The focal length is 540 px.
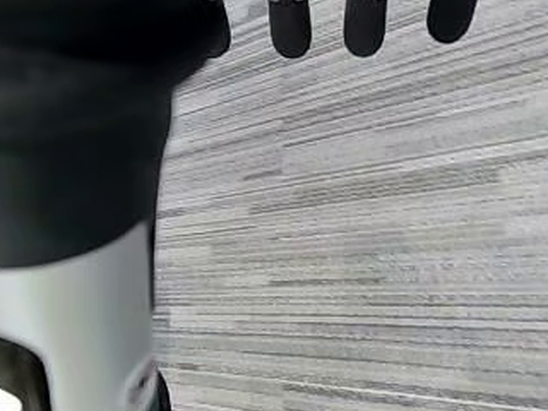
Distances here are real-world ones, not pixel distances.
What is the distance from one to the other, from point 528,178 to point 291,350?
0.393 metres

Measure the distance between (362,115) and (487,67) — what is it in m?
0.174

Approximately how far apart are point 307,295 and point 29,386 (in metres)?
0.719

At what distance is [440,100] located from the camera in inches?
26.55

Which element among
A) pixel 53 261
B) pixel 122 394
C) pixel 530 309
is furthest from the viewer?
pixel 530 309

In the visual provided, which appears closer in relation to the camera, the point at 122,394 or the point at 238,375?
the point at 122,394

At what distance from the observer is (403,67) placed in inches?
27.96

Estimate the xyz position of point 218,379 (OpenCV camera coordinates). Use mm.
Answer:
(-86, 268, 864)

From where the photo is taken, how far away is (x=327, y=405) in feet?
2.451

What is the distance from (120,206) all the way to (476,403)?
658mm

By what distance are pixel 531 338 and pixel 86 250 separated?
62.9 cm

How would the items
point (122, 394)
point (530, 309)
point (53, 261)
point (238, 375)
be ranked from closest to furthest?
point (53, 261), point (122, 394), point (530, 309), point (238, 375)

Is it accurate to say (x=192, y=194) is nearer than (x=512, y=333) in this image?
No

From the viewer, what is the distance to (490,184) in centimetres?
63.2

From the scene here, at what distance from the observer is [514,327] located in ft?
2.003

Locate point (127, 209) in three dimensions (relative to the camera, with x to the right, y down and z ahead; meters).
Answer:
(-0.017, 0.000, 0.063)

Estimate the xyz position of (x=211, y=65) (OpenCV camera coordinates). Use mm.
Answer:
(-111, -253, 947)

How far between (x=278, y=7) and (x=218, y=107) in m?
0.760

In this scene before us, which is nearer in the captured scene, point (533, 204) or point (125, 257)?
point (125, 257)

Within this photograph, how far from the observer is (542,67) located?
602mm

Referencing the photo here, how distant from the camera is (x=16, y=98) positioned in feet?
0.155

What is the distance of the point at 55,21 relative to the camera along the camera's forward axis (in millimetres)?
45

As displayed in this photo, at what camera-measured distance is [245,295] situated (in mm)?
847
